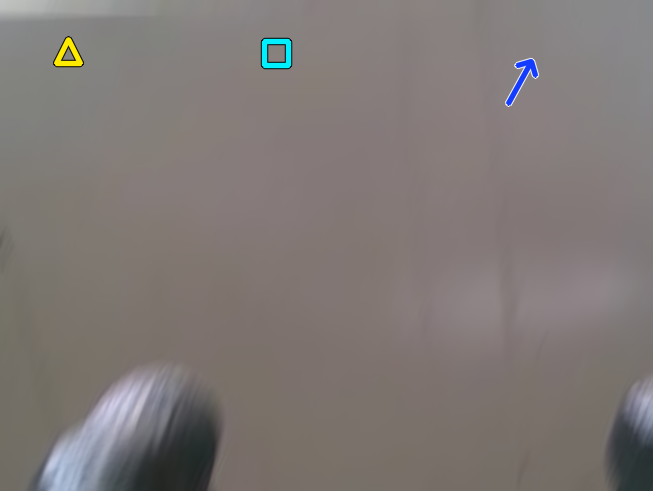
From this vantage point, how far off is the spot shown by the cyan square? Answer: Around 263 mm
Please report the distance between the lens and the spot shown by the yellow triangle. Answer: Around 228 mm
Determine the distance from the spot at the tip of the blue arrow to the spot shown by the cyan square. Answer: Around 123 mm
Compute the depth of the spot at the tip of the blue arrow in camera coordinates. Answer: Around 329 mm
